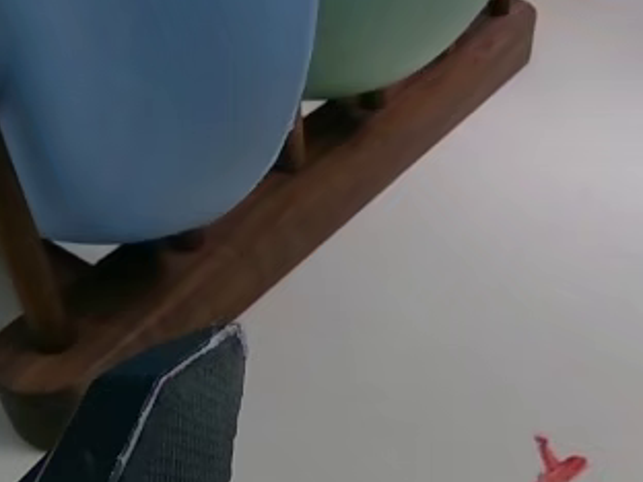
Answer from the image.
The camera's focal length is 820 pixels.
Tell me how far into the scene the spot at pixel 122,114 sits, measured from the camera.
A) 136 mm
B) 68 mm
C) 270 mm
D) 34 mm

A) 136 mm

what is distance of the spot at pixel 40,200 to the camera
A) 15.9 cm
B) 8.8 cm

A) 15.9 cm

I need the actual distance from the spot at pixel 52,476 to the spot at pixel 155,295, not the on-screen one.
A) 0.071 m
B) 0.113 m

B) 0.113 m

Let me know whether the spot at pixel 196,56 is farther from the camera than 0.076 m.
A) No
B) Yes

B) Yes

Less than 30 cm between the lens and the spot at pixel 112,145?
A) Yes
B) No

A) Yes

